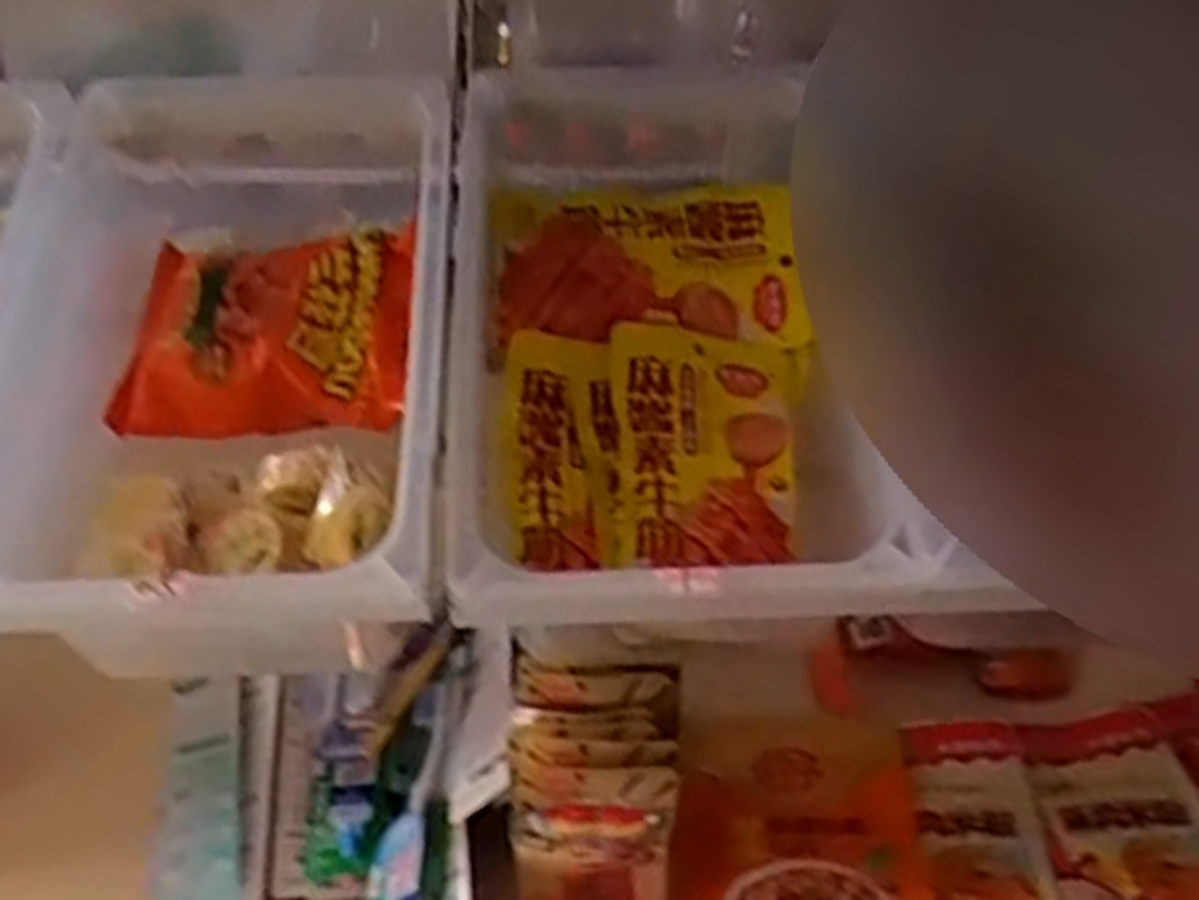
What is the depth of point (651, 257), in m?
0.658
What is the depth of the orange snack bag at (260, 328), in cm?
67.9
